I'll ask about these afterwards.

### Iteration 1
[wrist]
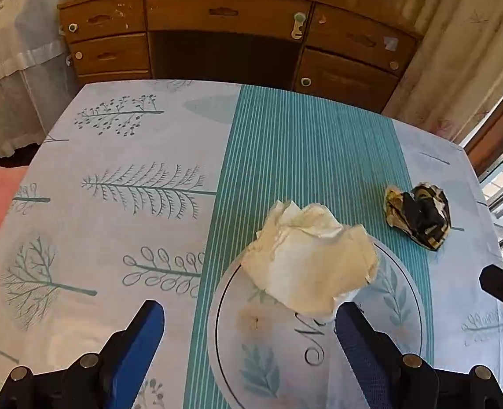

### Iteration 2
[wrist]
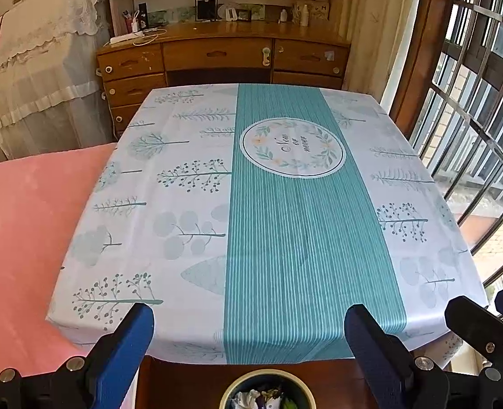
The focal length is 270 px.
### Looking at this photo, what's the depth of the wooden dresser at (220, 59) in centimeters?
Around 111.4 cm.

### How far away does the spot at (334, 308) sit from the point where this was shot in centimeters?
Around 29.9 cm.

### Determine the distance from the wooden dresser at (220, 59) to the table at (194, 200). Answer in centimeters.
Around 96.9 cm.

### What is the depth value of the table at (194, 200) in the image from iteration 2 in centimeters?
Around 41.3 cm.

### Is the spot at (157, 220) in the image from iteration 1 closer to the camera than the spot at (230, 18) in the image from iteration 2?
Yes.

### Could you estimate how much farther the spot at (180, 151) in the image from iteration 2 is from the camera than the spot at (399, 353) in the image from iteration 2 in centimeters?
Around 43.1 cm.

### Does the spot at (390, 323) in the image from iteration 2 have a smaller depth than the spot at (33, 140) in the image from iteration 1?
Yes.

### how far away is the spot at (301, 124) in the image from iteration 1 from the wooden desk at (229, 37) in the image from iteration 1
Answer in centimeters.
Around 60.3 cm.

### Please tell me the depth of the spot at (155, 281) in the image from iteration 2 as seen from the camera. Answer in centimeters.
Around 31.5 cm.

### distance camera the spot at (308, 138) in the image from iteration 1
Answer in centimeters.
Around 31.2 cm.

